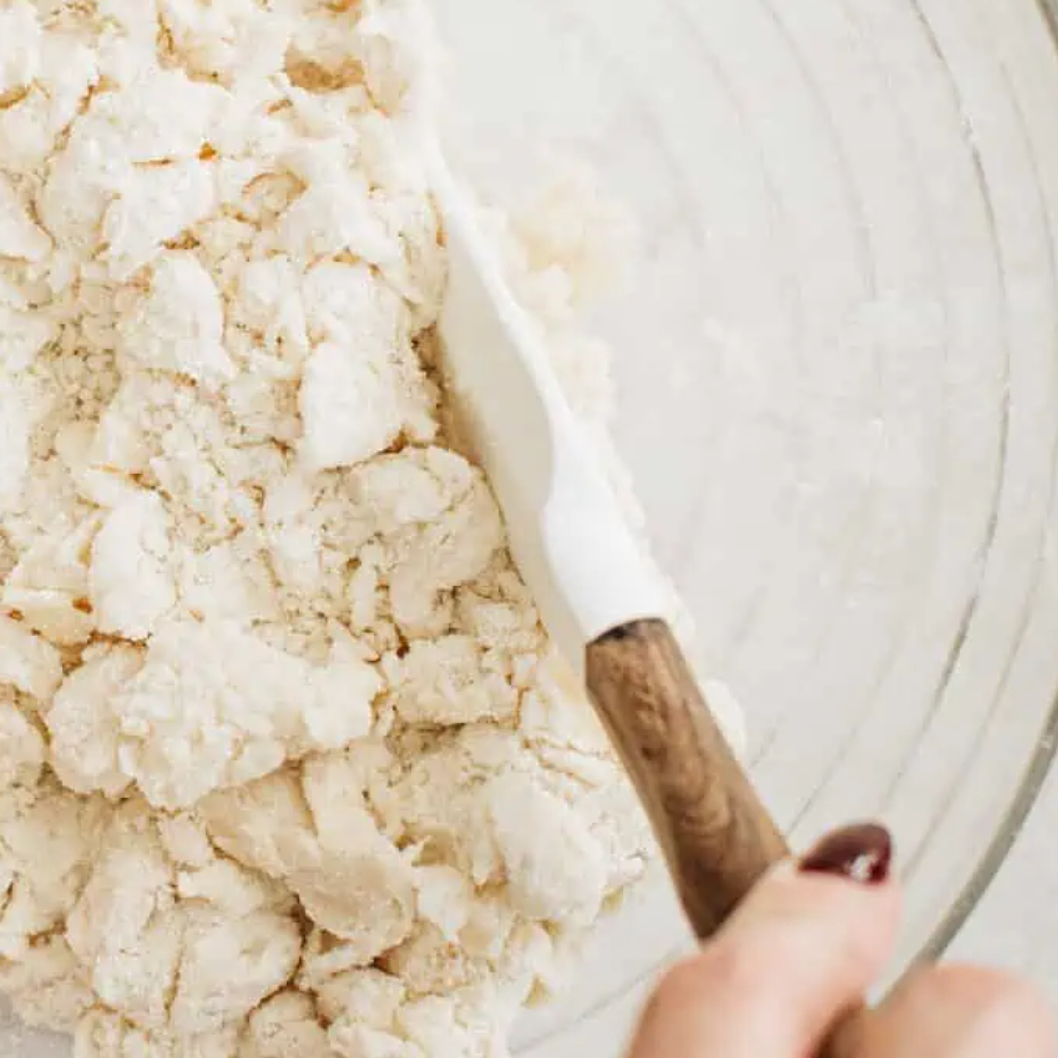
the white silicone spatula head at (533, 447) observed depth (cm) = 51.0
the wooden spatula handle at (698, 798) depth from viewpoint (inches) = 19.1
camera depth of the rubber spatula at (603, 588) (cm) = 50.2
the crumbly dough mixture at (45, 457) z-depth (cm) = 54.3
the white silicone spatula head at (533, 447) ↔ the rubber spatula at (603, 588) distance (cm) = 2.3
